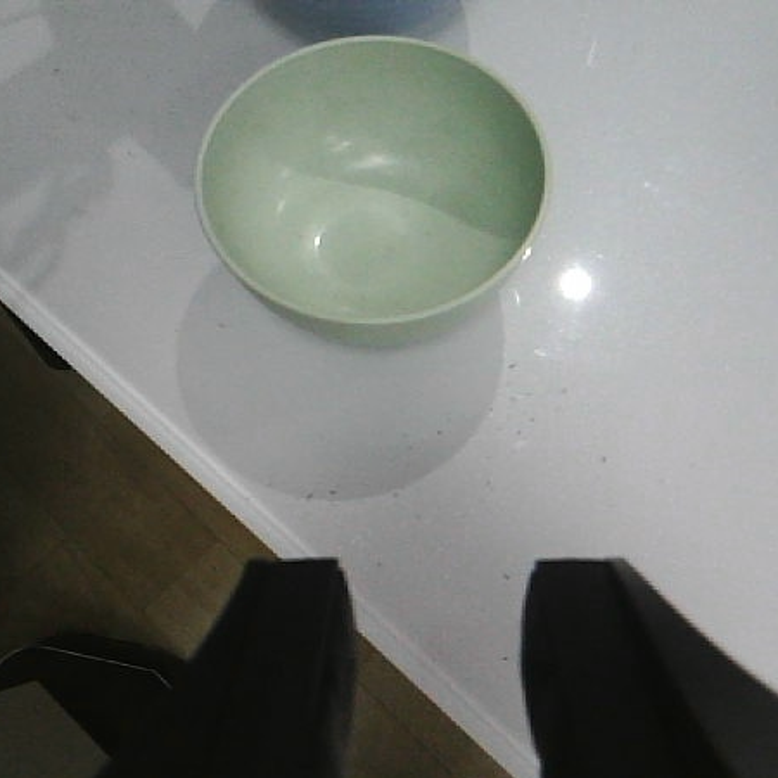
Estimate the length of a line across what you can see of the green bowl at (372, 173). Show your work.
Actual size ≈ 12.8 cm
Edges: (198, 206), (543, 157)
Apparent size = √((543 − 198)² + (206 − 157)²) = 348 px
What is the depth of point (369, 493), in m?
0.332
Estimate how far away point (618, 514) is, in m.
0.329
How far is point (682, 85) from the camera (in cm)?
41.9
